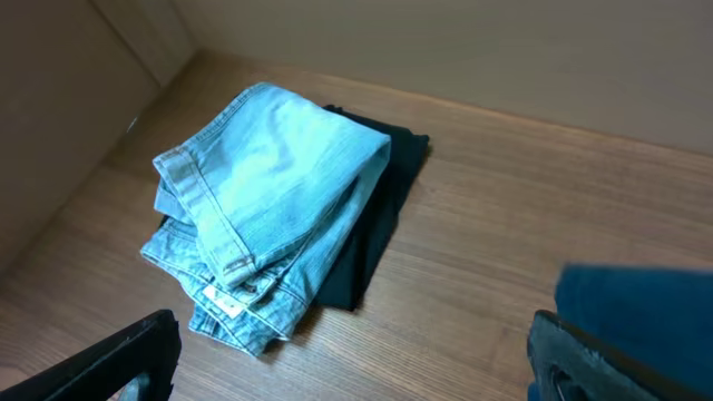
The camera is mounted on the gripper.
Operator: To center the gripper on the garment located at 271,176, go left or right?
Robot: left
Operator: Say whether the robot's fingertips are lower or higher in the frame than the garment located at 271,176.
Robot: lower
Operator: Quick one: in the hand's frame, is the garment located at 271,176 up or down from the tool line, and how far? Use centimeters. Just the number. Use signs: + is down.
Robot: 8.8
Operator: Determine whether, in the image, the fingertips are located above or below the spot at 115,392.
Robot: above
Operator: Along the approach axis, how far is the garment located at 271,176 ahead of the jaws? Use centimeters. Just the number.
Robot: 32.2
